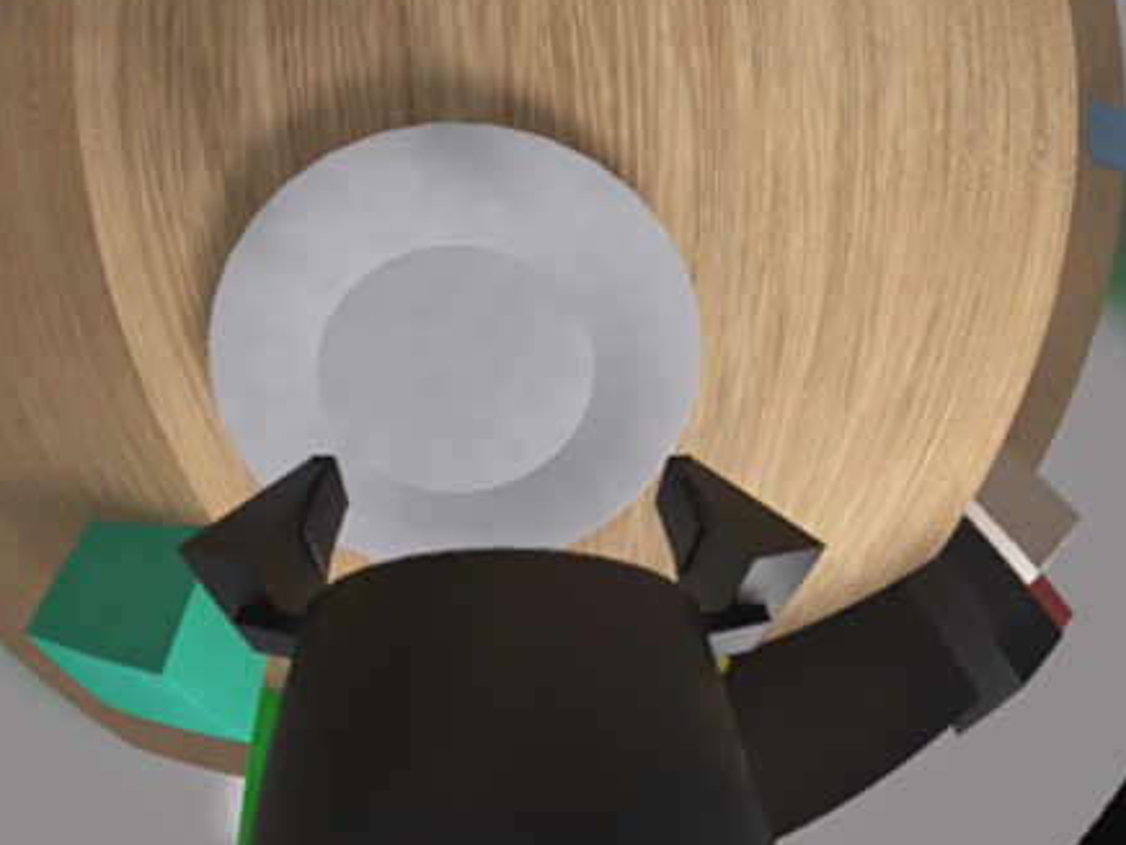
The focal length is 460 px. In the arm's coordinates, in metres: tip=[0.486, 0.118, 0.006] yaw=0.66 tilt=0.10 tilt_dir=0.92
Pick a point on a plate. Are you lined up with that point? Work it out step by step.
Plate: at (458, 339)
Spot straight below the gripper: (483, 359)
Error right in the picture ≈ -0.011 m
Error up in the picture ≈ 0.010 m
Picture right, in the arm's axes = (cos(yaw), sin(yaw)) = (cos(0.66), sin(0.66)) = (0.790, 0.613)
Picture up, in the arm's axes = (-sin(yaw), cos(yaw)) = (-0.613, 0.790)
Move = error right × picture right + error up × picture up = -0.011 × (0.790, 0.613) + 0.010 × (-0.613, 0.790) = (-0.015, 0.001) m
Goal = tip + move = (0.486, 0.118) + (-0.015, 0.001) = (0.471, 0.119) m
Length of the move = √((-0.015)² + 0.001²) = 0.015 m
Lined up (within 0.02 m)? 0.015 < 0.02, so yes
